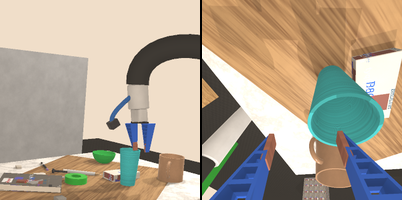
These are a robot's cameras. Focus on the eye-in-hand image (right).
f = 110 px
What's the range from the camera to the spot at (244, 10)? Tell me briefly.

Around 6.0 inches.

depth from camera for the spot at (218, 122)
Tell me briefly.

Roughly 67.2 inches.

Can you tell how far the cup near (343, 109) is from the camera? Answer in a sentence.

That's 5.9 inches.

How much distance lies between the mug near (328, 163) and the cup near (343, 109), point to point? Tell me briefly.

roughly 4.8 inches

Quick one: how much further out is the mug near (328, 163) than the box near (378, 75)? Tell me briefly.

2.0 inches.

